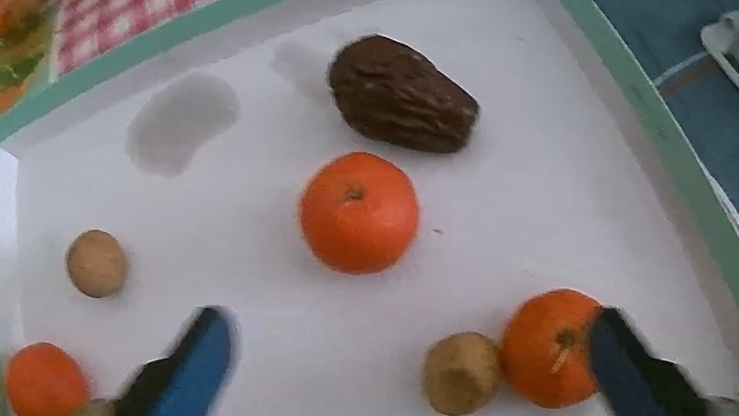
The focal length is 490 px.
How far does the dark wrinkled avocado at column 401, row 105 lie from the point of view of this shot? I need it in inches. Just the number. 6.4
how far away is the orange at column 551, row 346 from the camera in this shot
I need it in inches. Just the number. 4.9
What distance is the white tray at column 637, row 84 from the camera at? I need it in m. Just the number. 0.162
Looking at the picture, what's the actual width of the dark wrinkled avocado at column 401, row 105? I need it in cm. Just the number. 3.4
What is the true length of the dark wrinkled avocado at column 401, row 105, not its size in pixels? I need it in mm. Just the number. 55
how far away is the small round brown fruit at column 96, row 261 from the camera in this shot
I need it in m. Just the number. 0.153
